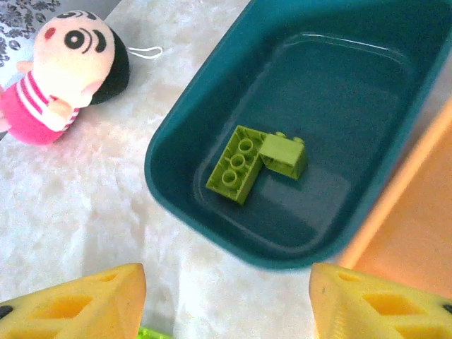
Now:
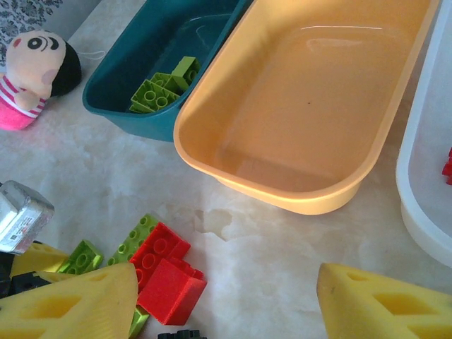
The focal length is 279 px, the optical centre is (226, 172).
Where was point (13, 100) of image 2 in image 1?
[40, 111]
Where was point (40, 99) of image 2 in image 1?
[74, 109]
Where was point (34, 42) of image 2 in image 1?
[74, 38]
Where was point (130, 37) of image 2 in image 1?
[217, 65]
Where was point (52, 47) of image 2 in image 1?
[98, 48]
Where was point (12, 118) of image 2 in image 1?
[38, 133]
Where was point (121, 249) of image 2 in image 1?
out of view
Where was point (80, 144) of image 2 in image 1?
[125, 194]
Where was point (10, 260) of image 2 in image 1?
out of view
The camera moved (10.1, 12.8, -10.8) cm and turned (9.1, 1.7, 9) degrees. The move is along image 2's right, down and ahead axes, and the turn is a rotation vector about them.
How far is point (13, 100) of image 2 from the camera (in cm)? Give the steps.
Match in image 1: (40, 111)
Lens distortion: small
Corrected for the turn = (40, 111) rotated by (-9.1, -1.7, -9) degrees = (27, 186)
Shift in y = 186 - 100 = 86 px
Pixels from centre = 186 - 172 = 14 px
Depth = (focal length · move down - pixels from centre · move ahead) / shift = (279 · 12.8 - 14 · (-10.8)) / 86 = (3571.2 - (-151.2)) / 86 = 3722.4 / 86 = 43.3 cm
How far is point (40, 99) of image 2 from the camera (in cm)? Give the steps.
Match in image 1: (74, 109)
Lens distortion: small
Corrected for the turn = (74, 109) rotated by (-9.1, -1.7, -9) degrees = (61, 178)
Shift in y = 178 - 99 = 79 px
Pixels from centre = 178 - 172 = 6 px
Depth = (focal length · move down - pixels from centre · move ahead) / shift = (279 · 12.8 - 6 · (-10.8)) / 79 = (3571.2 - (-64.8)) / 79 = 3636 / 79 = 46.0 cm
